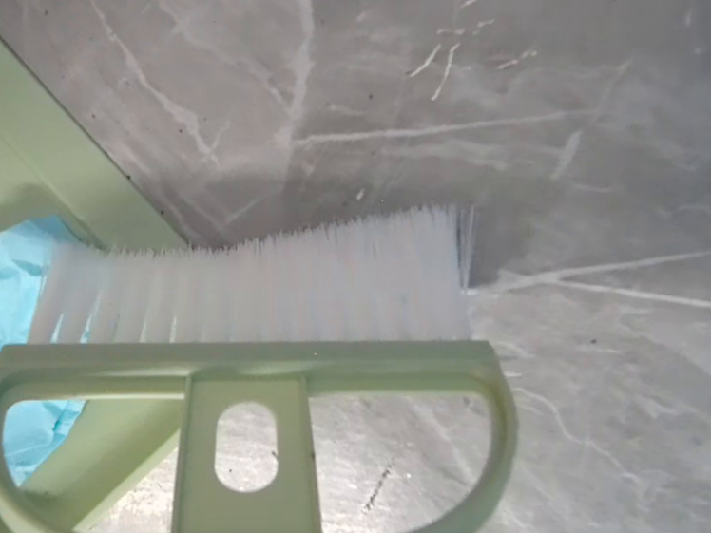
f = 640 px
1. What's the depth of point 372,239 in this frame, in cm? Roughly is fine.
Somewhere near 16 centimetres.
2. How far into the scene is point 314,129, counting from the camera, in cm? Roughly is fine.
Its depth is about 17 centimetres.
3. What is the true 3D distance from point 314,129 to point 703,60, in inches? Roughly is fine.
3 inches
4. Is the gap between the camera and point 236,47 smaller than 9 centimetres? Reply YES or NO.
NO.
